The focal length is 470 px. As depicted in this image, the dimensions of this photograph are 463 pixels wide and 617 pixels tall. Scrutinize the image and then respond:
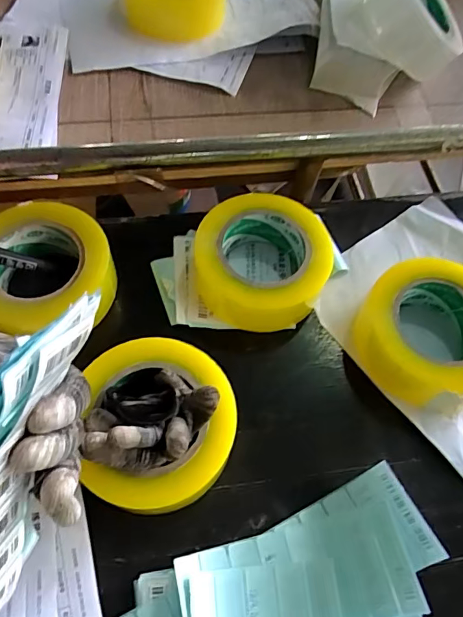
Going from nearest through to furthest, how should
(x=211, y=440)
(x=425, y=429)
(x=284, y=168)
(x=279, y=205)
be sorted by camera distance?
(x=211, y=440), (x=425, y=429), (x=279, y=205), (x=284, y=168)

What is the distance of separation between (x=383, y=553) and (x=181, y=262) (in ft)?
0.974

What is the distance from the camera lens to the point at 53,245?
44.7 centimetres

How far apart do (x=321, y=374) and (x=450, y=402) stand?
0.109 m

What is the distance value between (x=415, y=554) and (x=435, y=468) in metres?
0.075

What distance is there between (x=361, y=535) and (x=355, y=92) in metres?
0.418

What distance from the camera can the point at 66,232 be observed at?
0.419 m

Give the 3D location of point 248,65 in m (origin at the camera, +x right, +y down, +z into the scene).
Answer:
(0.018, -0.271, 0.525)

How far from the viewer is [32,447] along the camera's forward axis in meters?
0.236

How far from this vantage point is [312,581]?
0.334 metres

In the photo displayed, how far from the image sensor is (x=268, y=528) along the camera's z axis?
0.352 meters

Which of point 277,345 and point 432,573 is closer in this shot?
point 432,573

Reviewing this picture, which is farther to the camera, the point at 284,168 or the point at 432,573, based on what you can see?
the point at 284,168

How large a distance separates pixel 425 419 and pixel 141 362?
238 mm

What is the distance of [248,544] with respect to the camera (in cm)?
34.5

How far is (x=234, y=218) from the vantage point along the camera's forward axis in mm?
430

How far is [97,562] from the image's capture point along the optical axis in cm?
33.7

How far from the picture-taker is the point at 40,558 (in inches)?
12.90

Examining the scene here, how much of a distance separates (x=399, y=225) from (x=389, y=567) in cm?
31.1

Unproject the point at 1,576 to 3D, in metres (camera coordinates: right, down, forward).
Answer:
(-0.123, 0.143, 0.250)

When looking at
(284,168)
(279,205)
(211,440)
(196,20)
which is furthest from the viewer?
(196,20)

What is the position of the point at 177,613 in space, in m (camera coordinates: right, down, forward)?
(-0.037, 0.206, 0.317)

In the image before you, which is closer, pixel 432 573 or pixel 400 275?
pixel 432 573
